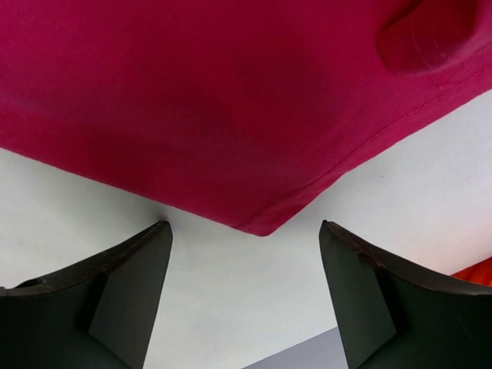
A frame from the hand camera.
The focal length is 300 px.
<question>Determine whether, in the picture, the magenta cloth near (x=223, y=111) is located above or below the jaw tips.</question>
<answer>Above.</answer>
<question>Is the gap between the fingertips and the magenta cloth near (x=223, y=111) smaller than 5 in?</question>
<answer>Yes.</answer>
